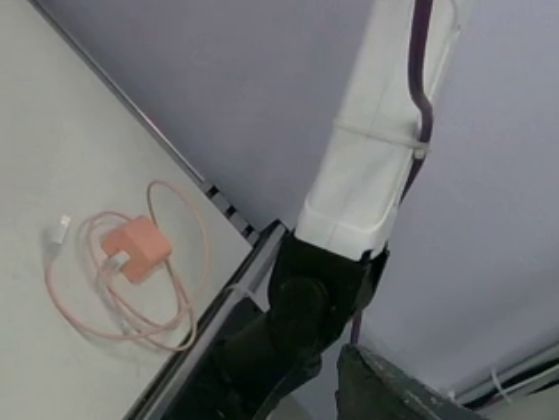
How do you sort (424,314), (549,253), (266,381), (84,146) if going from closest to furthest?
(266,381) → (84,146) → (549,253) → (424,314)

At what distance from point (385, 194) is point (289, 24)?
358mm

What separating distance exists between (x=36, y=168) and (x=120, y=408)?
212 millimetres

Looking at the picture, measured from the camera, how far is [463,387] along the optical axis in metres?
0.827

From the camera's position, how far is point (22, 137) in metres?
0.555

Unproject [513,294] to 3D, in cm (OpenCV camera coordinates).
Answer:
(25.3, 9.4, 79.5)

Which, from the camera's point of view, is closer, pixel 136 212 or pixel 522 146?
pixel 136 212

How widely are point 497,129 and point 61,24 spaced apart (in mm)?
492

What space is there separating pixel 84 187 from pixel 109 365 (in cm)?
17.5

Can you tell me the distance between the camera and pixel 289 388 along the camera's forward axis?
1.704 ft

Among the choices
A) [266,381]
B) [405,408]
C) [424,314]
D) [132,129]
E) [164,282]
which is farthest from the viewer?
[424,314]

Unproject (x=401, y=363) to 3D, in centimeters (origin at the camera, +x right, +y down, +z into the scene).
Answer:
(14.5, 18.6, 85.0)

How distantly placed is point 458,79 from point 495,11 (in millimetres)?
69

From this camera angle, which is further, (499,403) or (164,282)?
(499,403)

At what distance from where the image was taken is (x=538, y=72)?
0.720 metres

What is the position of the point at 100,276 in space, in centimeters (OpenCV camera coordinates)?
(-13.7, 5.1, 52.0)

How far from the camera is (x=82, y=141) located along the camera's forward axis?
620mm

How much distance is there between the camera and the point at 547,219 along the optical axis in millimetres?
762

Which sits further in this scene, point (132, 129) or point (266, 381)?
point (132, 129)

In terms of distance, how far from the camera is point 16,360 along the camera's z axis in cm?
40.6

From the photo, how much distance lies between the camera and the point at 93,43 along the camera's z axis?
0.803m

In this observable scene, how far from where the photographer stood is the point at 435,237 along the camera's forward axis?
0.793 m

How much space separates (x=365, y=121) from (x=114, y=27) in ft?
1.469
